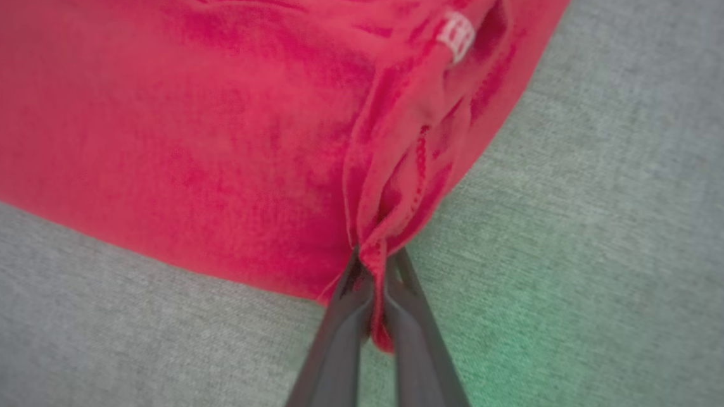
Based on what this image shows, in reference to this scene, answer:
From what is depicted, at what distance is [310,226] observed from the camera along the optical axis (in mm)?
92

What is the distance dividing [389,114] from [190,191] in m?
0.064

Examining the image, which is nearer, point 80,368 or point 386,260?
point 386,260

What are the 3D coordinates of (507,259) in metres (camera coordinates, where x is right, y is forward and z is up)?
(0.044, 0.094, -0.017)

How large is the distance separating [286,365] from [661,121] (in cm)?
13.9

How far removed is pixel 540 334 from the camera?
94mm

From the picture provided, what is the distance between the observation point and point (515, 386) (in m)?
0.095

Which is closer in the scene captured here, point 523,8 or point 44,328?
point 523,8

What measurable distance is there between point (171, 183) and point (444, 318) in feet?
0.303

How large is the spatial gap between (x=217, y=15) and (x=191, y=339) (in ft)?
0.329

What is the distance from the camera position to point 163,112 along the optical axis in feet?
0.304

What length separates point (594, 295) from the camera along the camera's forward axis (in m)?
0.092

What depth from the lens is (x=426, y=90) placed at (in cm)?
7.6

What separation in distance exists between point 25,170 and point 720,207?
0.223 m

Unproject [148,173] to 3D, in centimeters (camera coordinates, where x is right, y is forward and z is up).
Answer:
(-6.5, 9.6, 0.9)

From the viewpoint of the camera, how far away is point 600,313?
9.2 centimetres

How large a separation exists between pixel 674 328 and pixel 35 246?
0.686ft

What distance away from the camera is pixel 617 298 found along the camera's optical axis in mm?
92

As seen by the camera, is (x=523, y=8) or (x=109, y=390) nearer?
(x=523, y=8)

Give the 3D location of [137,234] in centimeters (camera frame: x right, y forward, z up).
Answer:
(-7.1, 9.9, -1.0)

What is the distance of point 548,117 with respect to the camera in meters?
0.092
